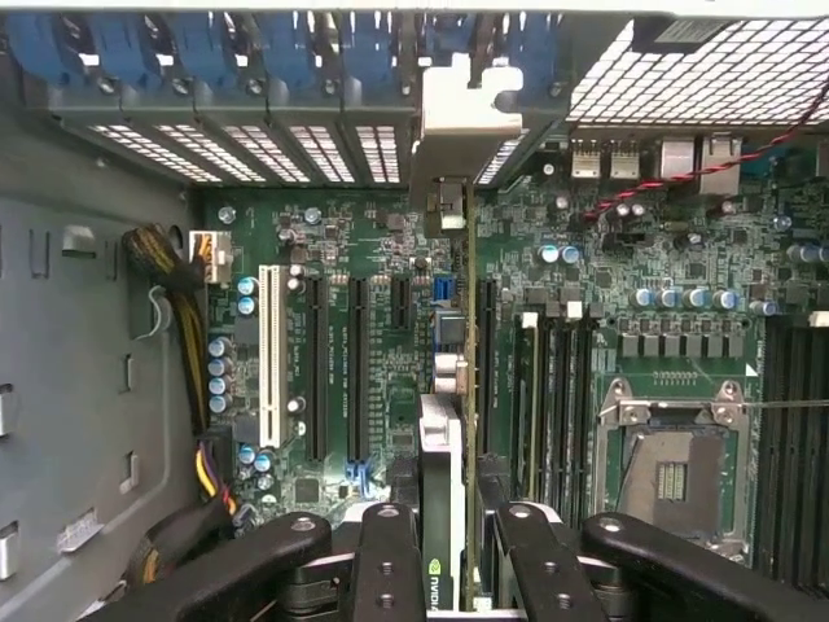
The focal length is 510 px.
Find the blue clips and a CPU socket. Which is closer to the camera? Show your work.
Blue clips: pixel (209, 53), depth: about 12.5 cm
CPU socket: pixel (674, 473), depth: about 25.4 cm
Depths: 12.5 < 25.4
Answer: blue clips
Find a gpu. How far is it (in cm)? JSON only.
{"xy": [443, 520], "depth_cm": 13.1}
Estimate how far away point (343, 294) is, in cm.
25.1
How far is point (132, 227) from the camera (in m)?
0.198
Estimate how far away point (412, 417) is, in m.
0.253
